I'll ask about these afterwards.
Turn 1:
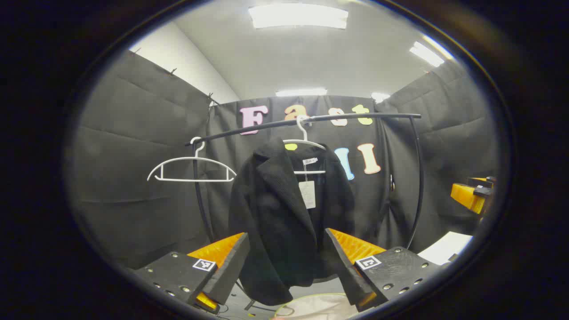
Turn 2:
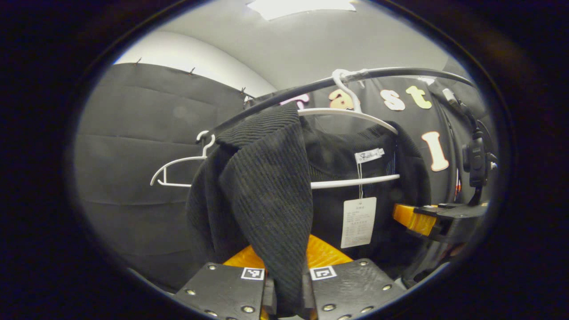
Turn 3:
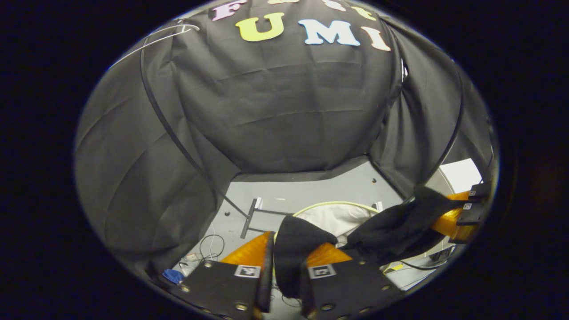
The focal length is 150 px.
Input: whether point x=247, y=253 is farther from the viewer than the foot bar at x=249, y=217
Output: nope
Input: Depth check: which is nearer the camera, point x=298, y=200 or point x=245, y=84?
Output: point x=245, y=84
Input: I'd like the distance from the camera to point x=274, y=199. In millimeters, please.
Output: 886 mm
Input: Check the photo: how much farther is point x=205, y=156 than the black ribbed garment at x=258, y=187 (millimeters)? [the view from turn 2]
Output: 332 mm
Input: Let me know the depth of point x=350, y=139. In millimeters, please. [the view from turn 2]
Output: 201 mm
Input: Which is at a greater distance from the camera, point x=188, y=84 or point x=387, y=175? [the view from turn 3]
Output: point x=387, y=175
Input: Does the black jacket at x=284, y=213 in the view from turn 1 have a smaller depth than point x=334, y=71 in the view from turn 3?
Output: yep
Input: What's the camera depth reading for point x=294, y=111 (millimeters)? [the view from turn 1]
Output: 1333 mm
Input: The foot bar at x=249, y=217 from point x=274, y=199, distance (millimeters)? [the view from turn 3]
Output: 208 mm
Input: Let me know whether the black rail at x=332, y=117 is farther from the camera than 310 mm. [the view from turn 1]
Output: yep
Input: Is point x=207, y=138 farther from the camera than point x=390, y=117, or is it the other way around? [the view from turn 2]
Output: point x=390, y=117
